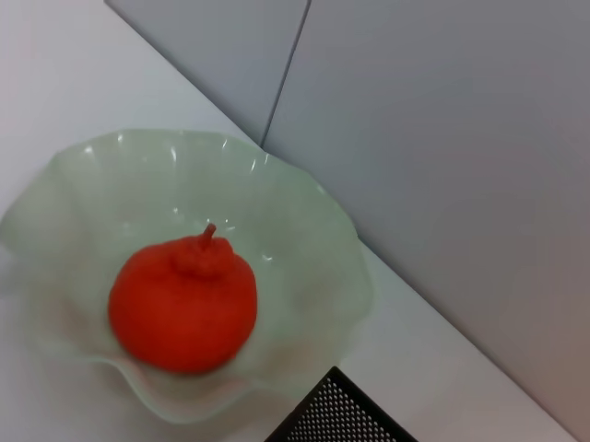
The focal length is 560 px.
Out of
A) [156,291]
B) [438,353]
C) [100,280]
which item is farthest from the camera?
[438,353]

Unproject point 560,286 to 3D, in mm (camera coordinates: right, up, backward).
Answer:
(173, -43, -376)

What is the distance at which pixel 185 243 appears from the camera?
0.307m

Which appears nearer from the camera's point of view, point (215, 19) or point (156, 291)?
point (156, 291)

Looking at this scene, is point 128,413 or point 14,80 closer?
point 128,413

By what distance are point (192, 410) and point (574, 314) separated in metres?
0.259

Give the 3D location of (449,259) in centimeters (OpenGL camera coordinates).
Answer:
(11.3, -2.8, -42.8)

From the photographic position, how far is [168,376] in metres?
0.326

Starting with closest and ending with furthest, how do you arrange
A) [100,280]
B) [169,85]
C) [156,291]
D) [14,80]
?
1. [156,291]
2. [100,280]
3. [14,80]
4. [169,85]

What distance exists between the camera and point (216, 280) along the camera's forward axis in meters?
0.308

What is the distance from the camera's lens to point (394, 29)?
1.291ft

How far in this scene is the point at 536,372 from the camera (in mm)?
411

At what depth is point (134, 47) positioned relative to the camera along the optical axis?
22.41 inches

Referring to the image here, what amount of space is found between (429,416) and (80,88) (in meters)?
0.391

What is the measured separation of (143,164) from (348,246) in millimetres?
154

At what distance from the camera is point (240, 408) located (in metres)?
0.327

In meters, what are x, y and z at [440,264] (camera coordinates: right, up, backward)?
(0.108, -0.033, -0.435)

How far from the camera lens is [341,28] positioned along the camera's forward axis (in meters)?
0.423

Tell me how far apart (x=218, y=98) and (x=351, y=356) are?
0.294m

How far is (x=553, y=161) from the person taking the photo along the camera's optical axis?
35.0 cm

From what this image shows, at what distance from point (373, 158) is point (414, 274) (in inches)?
3.94

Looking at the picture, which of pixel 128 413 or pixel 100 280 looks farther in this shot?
pixel 100 280

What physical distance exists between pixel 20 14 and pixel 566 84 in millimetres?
496
